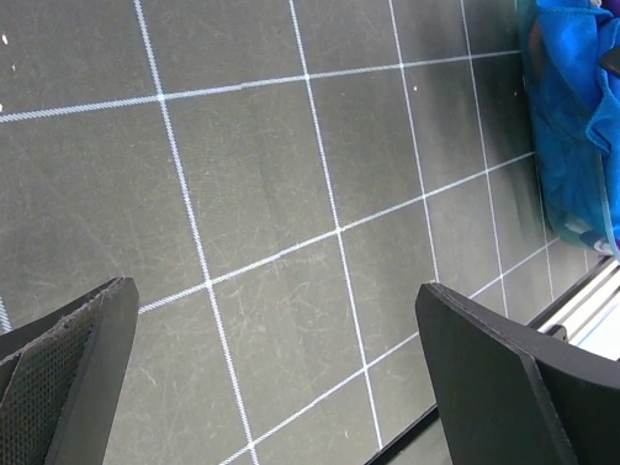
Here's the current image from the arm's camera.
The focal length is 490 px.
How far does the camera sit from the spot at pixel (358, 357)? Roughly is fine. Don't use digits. Fourteen inches
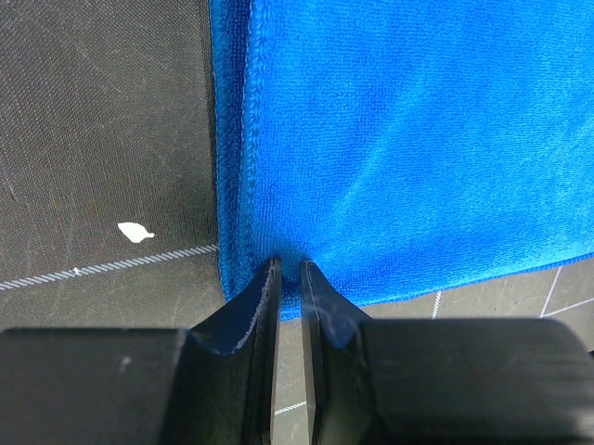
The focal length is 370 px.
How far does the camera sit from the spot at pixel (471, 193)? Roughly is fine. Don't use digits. Seven inches
